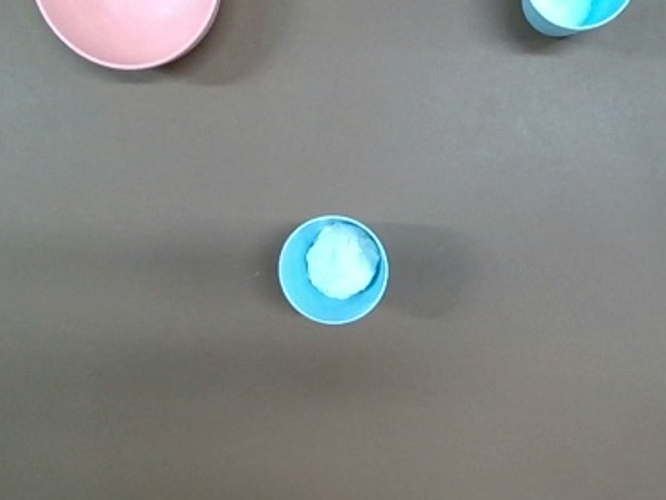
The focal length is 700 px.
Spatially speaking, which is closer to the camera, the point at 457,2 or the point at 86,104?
the point at 457,2

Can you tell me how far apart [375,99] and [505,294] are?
7.37 inches

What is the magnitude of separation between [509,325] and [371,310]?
0.114 meters

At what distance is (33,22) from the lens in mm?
579

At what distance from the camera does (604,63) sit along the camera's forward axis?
52.1 centimetres

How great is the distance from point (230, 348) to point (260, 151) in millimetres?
164

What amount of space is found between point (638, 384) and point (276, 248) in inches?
12.56

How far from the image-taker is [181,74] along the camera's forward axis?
56.8 cm

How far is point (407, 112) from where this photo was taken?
547 millimetres

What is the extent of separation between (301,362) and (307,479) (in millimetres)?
103

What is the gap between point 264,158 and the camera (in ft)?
1.859

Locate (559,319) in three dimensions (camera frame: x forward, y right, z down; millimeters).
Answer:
(547, 185, 57)

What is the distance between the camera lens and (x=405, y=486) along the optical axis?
582 millimetres

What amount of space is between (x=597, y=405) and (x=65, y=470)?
45.8cm

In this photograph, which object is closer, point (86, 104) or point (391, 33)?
point (391, 33)

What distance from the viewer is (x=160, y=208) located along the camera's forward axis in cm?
58.3

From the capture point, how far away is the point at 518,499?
0.570 meters

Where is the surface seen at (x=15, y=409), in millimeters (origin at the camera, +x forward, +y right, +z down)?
(620, -268, 136)

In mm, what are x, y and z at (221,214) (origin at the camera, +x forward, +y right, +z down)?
(577, -88, -28)

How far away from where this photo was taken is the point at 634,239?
53.2cm
